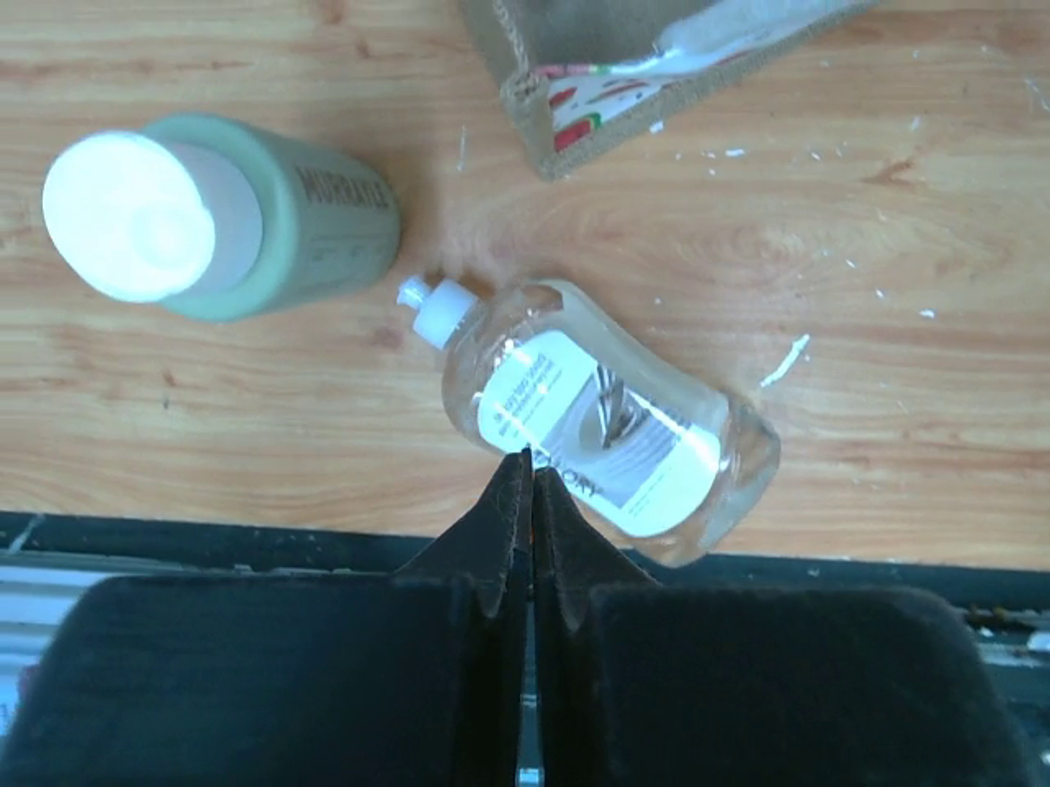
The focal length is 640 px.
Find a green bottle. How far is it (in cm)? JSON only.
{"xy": [220, 220], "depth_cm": 18.5}
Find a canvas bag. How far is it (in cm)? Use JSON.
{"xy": [578, 40], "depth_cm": 29.8}
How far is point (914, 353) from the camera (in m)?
0.32
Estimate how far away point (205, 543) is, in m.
0.40
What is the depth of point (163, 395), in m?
0.36
